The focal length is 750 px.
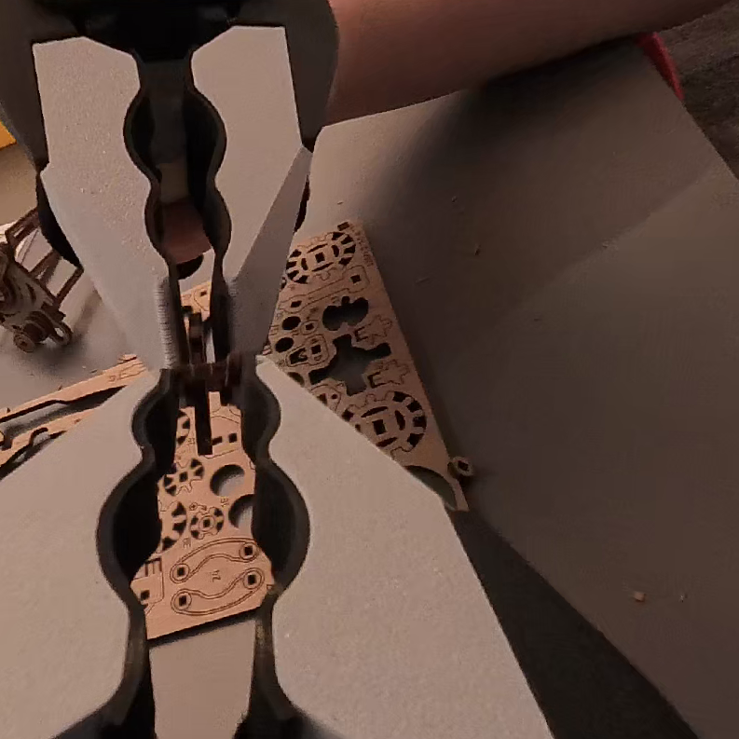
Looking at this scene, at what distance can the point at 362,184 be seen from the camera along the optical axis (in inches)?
13.79

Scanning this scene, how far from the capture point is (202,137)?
19.0 cm

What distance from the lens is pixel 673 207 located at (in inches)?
11.24

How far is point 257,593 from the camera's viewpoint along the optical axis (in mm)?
218

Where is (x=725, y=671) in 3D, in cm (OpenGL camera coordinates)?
(7.5, -6.8, -18.1)

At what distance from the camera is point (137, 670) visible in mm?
69

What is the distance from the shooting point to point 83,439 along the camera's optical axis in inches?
4.06

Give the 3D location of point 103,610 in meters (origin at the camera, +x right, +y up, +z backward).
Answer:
(-0.029, -0.026, -0.075)

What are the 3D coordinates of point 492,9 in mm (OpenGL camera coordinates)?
(40, 136, -321)

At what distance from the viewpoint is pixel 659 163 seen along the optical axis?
0.302m

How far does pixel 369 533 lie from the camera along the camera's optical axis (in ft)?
0.304

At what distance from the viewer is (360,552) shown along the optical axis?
0.089 meters
